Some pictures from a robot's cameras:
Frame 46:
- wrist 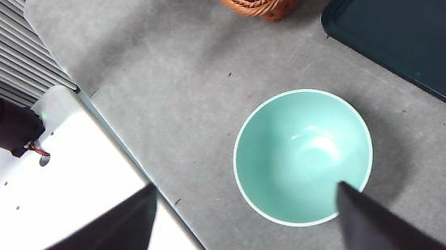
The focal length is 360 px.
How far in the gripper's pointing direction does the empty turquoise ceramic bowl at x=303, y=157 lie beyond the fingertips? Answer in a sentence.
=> Moving straight along its axis, the tool tip reaches the level of the empty turquoise ceramic bowl at x=303, y=157 after 21.2 cm.
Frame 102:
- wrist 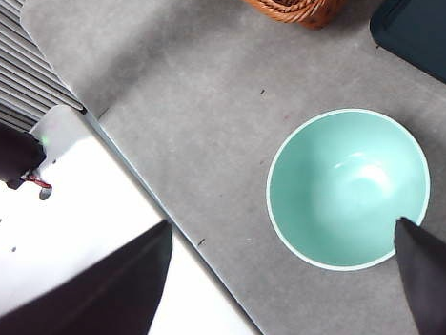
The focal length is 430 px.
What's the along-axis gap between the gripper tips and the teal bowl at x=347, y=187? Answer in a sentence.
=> Along where the gripper points, the separation between its tips and the teal bowl at x=347, y=187 is 21.4 cm.
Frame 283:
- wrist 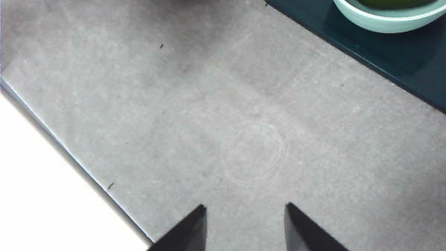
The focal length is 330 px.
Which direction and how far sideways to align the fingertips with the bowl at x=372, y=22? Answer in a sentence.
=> In the left-right direction, the bowl at x=372, y=22 is displaced from the claw by 10.3 cm right.
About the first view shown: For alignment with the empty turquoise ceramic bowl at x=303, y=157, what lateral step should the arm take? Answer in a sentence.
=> The side-to-side move that centers the gripper on the empty turquoise ceramic bowl at x=303, y=157 is 5.6 cm right.
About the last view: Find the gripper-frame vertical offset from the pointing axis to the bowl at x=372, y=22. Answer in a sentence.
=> In the eye-in-hand camera, the up/down gap between the gripper's aim and the bowl at x=372, y=22 is 5.8 cm up.
